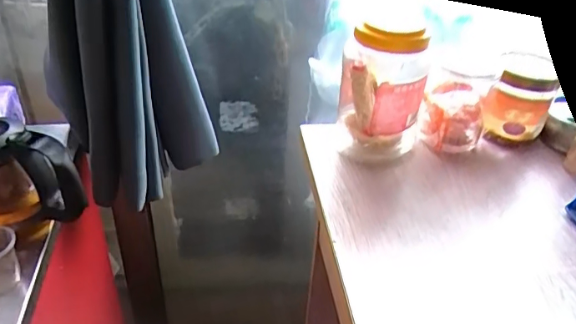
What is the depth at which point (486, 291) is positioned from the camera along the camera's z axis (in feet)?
1.521

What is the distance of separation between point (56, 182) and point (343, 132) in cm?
35.0

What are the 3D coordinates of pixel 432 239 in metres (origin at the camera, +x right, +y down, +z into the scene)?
(0.149, 0.079, 0.513)

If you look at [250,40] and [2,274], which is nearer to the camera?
[2,274]

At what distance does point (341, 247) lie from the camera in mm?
492

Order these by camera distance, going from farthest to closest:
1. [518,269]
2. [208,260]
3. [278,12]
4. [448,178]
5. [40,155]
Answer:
[208,260] > [278,12] > [448,178] > [40,155] > [518,269]

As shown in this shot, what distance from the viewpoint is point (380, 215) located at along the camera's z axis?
53.5cm

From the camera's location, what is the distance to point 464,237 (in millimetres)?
517

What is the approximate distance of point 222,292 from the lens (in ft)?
4.902

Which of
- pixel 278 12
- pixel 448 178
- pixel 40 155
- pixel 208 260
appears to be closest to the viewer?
pixel 40 155

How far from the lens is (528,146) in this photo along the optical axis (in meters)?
0.662

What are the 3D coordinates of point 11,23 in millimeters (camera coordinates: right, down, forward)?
(-560, -280, 1009)

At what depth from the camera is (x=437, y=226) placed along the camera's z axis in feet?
1.732

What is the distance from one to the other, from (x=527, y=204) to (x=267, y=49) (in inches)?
21.69

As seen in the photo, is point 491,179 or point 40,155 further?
point 491,179

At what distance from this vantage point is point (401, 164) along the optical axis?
61.3cm

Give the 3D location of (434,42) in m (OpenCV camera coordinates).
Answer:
(0.264, -0.216, 0.898)

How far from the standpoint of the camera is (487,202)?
1.856ft

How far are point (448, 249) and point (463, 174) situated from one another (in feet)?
0.460

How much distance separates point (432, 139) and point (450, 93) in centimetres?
6.3

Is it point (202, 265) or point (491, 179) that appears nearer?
point (491, 179)

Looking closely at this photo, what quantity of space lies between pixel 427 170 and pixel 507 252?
14.4 cm

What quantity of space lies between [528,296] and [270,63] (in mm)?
662
